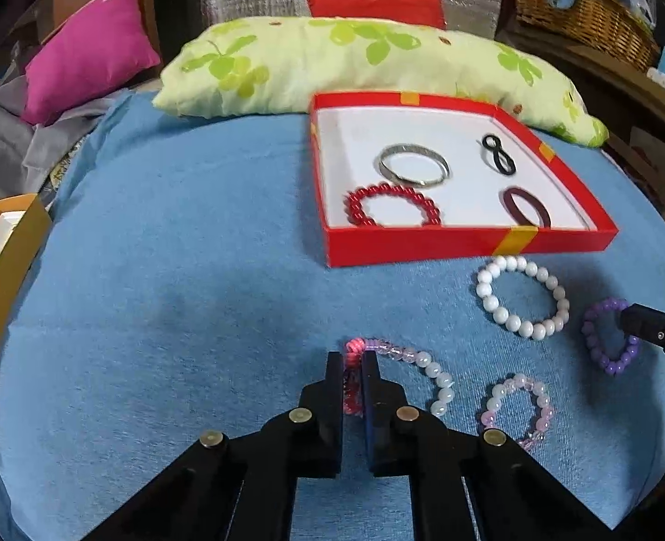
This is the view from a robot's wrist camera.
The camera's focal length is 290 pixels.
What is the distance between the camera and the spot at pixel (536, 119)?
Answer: ~316 mm
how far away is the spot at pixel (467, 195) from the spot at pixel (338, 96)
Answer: ~219 mm
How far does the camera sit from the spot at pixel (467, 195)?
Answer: ~208 mm
